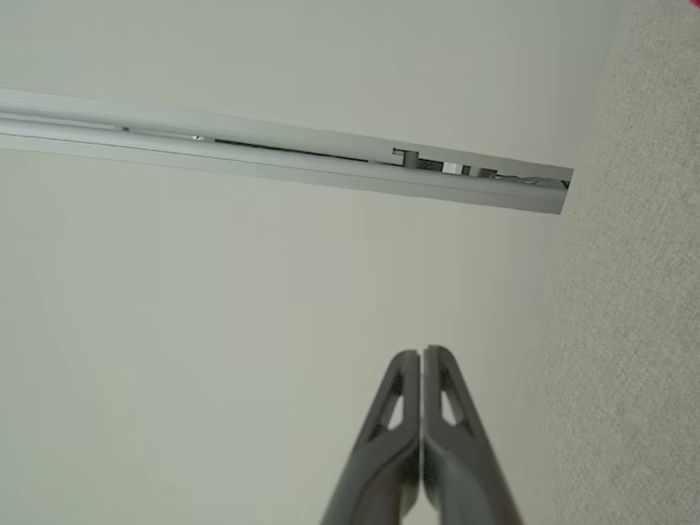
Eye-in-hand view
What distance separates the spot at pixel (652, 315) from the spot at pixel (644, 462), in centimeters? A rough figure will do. 7 centimeters
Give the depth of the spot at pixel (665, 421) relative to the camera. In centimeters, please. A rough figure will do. 19 centimeters
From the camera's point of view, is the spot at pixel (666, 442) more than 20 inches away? no
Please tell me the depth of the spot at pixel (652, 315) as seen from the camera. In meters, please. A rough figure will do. 0.21 meters
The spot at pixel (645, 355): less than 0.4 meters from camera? yes
